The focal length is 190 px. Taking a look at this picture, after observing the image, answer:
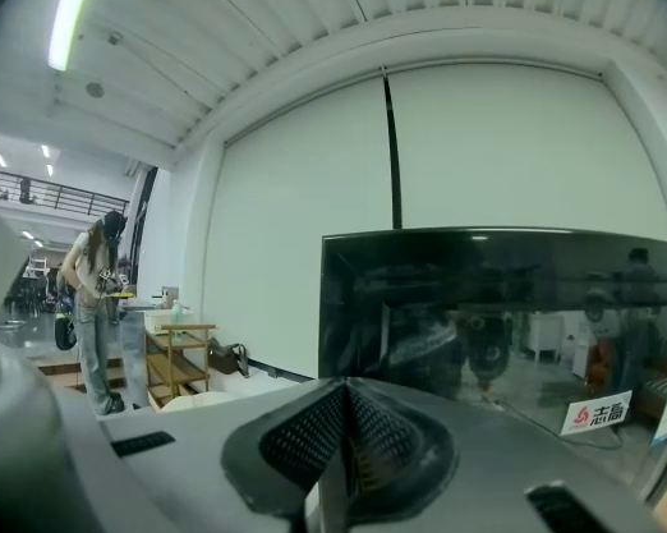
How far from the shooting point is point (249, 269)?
1343 millimetres

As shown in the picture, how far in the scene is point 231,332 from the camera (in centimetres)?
141.1

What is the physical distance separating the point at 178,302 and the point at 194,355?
50.4 cm

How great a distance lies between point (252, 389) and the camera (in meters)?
1.067

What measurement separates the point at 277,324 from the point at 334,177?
958 millimetres

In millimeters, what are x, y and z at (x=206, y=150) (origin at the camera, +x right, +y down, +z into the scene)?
(-1283, -1169, 1619)

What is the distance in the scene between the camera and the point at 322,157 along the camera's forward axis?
1135 mm

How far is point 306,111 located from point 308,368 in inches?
70.65

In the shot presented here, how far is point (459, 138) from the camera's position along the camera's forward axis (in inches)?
30.53

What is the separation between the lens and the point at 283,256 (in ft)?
3.926

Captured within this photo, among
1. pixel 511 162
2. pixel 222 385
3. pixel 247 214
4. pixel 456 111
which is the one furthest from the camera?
pixel 247 214

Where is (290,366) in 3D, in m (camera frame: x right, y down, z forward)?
(-0.276, 0.619, 1.110)

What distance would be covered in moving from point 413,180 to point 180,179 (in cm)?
243.9

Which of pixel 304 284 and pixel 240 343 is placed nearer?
pixel 304 284

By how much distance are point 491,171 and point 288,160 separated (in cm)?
124.1

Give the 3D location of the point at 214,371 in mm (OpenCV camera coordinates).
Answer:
(-942, 794, 1261)

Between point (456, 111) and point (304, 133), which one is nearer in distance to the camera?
point (456, 111)

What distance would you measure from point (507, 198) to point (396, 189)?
0.534 meters

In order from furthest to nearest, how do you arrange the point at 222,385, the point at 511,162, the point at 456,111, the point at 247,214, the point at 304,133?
the point at 247,214 → the point at 304,133 → the point at 222,385 → the point at 456,111 → the point at 511,162

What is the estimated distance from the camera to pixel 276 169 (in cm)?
131.9

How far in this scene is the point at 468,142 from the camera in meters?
0.753

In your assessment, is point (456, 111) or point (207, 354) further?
point (207, 354)

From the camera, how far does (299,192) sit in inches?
46.66
